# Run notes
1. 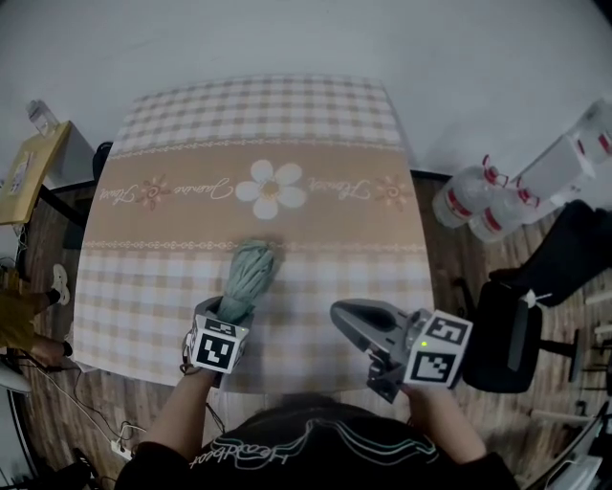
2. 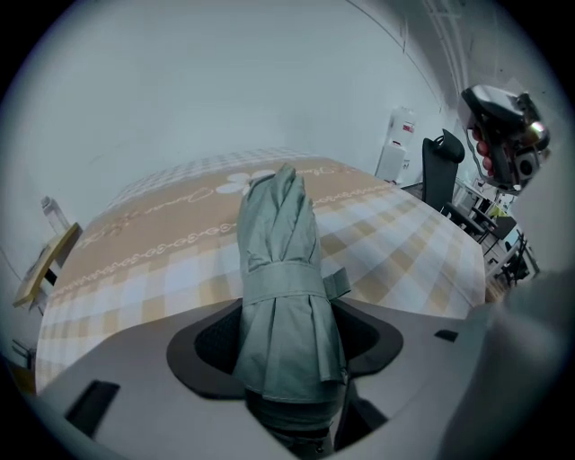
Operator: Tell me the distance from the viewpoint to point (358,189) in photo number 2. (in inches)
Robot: approximately 12.3 in
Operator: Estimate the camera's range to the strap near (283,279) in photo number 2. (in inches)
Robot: approximately 3.4 in
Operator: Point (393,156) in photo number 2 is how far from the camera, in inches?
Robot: approximately 45.4 in
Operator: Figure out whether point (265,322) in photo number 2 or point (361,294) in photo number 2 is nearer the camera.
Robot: point (265,322) in photo number 2
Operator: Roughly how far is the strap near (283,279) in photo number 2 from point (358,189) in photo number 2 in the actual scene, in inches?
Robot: approximately 12.6 in
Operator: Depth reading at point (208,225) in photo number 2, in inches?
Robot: approximately 7.8 in
